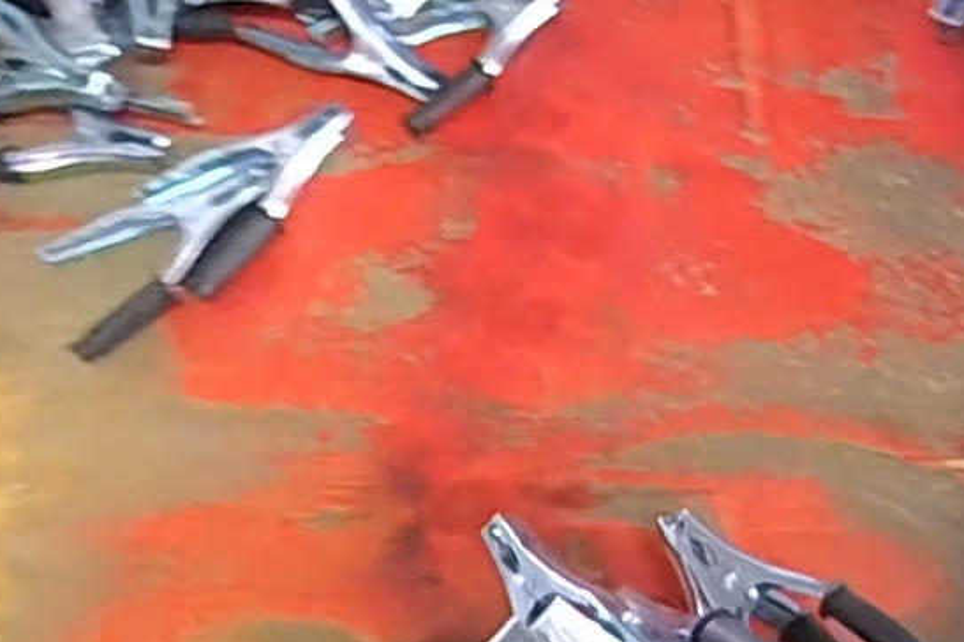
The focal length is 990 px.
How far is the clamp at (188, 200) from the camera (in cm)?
58.9
